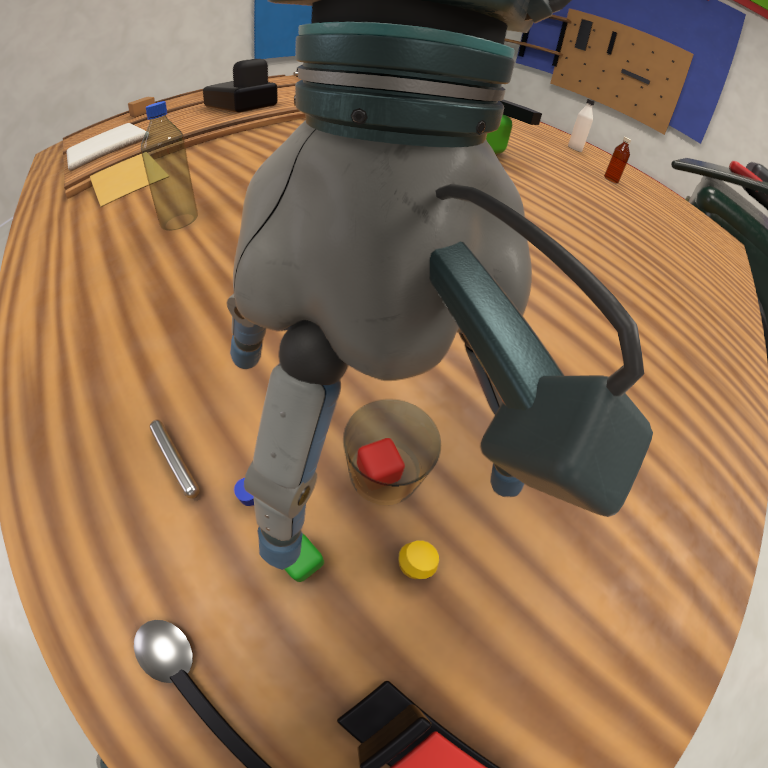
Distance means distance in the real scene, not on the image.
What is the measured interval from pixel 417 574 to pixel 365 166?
249 millimetres

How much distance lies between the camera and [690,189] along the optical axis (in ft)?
12.759

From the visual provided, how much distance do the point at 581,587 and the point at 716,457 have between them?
298 mm

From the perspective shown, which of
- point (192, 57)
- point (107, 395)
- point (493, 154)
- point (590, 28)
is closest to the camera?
point (493, 154)

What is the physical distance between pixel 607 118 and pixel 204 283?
7128mm

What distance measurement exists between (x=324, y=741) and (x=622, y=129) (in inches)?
288.81

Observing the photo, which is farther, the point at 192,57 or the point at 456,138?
the point at 192,57

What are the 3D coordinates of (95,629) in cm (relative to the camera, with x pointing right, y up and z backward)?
(-23.6, -20.1, -18.4)

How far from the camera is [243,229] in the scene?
99mm

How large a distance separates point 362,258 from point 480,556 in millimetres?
263

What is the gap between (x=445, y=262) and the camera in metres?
0.078

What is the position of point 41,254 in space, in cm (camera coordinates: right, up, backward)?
(-69.3, 26.2, -47.4)

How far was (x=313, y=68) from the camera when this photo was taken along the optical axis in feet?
0.209

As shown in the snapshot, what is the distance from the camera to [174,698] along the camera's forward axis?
0.168 m

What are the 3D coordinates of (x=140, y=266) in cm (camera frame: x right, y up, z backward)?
(-36.9, 17.8, -44.9)

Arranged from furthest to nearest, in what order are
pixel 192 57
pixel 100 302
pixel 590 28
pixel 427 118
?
pixel 590 28 → pixel 192 57 → pixel 100 302 → pixel 427 118

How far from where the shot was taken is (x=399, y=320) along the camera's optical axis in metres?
0.087

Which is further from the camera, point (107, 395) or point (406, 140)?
point (107, 395)

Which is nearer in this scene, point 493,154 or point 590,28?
point 493,154

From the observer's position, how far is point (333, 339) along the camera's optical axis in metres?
0.099

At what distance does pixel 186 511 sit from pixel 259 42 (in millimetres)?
5550

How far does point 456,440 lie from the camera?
1.079 feet

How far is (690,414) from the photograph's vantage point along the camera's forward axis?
14.85 inches
